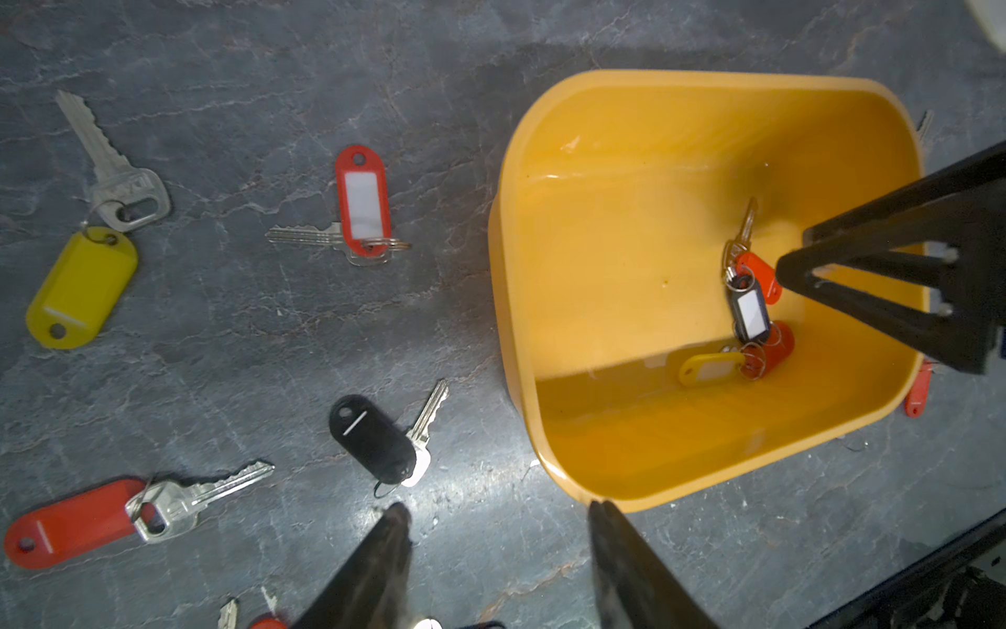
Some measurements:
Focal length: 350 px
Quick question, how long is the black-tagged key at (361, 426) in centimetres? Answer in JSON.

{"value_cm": 5.0}

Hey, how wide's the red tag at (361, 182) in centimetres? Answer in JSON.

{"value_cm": 2.2}

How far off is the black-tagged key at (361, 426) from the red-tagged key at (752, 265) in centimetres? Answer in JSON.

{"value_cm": 25.7}

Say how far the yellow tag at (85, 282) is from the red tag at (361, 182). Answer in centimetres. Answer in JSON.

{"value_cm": 11.3}

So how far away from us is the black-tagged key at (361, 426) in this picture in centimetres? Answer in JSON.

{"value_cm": 17.2}

